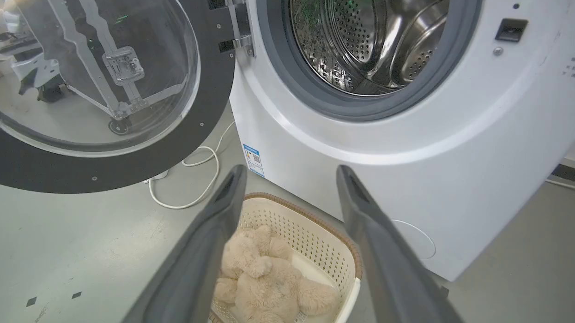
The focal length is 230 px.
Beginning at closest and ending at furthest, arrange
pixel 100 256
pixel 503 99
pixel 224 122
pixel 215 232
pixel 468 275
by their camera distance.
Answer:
pixel 215 232 → pixel 503 99 → pixel 468 275 → pixel 100 256 → pixel 224 122

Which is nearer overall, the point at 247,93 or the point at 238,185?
the point at 238,185

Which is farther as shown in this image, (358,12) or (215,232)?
(358,12)

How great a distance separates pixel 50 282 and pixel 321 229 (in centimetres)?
71.7

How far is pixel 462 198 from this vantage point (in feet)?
1.098

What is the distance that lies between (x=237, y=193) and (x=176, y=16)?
1.290 ft

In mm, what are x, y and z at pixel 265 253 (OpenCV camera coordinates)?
(-45, 190, 469)

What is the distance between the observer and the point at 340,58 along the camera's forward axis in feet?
2.230

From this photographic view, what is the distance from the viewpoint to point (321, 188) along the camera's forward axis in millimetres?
553

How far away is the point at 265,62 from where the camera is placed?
464 mm

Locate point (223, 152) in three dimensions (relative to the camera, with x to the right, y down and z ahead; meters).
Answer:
(-0.254, -0.039, 0.904)

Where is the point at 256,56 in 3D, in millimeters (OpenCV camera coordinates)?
(-65, -221, 470)

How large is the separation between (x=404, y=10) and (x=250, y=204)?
0.610 meters

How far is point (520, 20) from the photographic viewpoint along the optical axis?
20.9 cm

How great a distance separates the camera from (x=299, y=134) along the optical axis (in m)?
0.504

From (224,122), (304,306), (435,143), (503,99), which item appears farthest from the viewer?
(224,122)

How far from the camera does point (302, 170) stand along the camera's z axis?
0.557 meters

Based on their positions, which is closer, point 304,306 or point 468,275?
point 304,306

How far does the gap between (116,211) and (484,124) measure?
36.84 inches

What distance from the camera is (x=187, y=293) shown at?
59 mm

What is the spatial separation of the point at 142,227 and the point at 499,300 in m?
0.888

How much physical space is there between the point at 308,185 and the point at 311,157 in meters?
0.100

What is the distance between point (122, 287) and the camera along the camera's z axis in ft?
1.742
